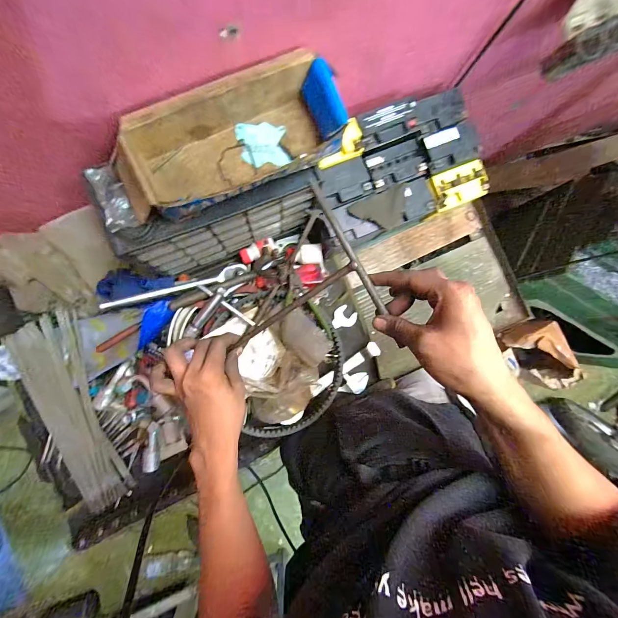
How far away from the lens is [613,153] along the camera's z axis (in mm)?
1058

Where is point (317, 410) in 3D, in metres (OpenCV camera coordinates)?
(0.015, 0.191, 0.560)

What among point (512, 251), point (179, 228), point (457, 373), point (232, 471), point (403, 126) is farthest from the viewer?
point (512, 251)

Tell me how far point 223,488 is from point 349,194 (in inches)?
18.90

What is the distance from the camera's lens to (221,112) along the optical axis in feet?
1.214

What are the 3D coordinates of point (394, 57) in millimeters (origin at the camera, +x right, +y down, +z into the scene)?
(142, -421, 498)

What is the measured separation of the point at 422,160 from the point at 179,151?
0.413 m

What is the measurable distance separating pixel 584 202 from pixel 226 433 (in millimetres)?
1294

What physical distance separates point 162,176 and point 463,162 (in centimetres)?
52.3

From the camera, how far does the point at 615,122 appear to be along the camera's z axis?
1.416 metres

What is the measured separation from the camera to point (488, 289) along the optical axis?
26.13 inches

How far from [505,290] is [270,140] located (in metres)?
0.588

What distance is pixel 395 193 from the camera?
556mm

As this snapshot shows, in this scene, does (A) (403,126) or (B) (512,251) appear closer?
(A) (403,126)

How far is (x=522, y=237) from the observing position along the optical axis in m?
1.096

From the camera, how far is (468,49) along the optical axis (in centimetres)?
51.9

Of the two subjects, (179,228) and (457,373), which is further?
(179,228)

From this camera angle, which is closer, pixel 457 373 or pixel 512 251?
pixel 457 373

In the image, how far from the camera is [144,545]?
1.169 metres

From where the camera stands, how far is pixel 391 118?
1.727ft

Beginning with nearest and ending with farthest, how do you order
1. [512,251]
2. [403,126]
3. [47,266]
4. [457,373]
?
[457,373] → [47,266] → [403,126] → [512,251]

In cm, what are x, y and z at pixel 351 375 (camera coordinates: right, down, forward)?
(8.8, 13.7, 60.9)

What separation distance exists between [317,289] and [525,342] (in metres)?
1.026
